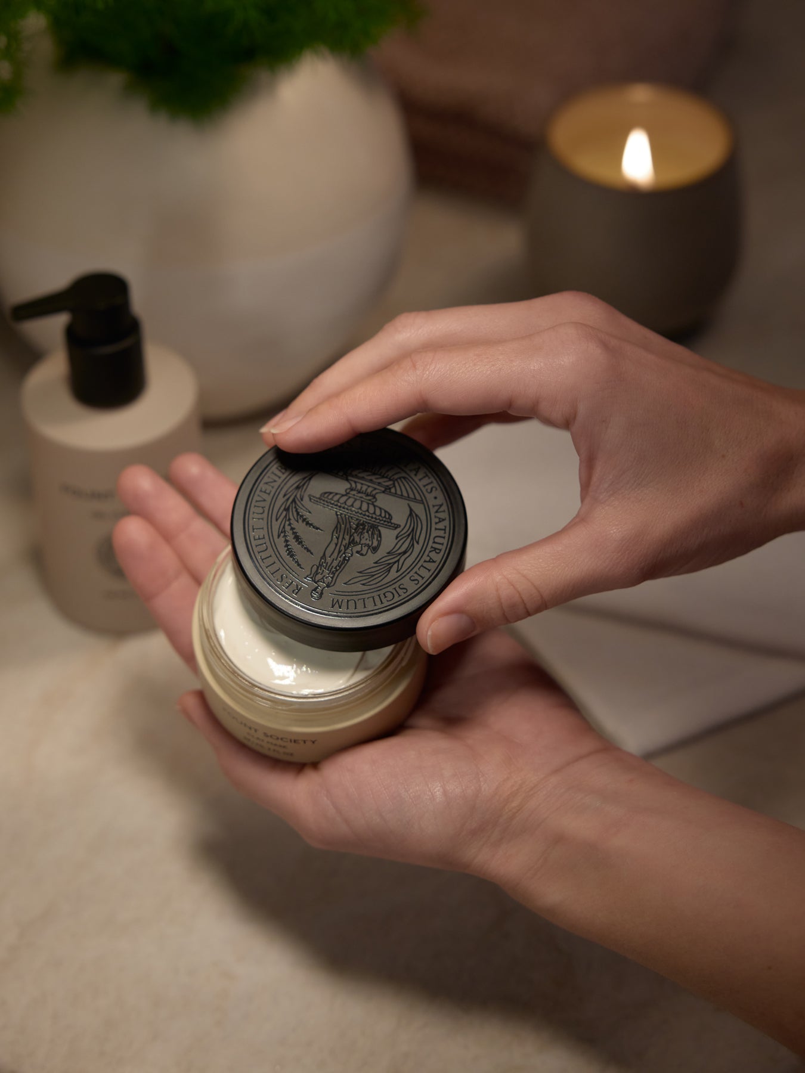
> Set the gripper width for the ceramic candle vessel: how wide is it? Use mm. No need to be exact.
94 mm
> Compute the depth of the pump bottle in camera coordinates. Use mm. No need to be exact.
582 mm
> Is it the pump nozzle or the ceramic candle vessel that's farther from the camera?
The ceramic candle vessel
> Set the gripper width for the cosmetic jar near (325, 594): how wide is it? Use mm. No need to be exact.
73 mm
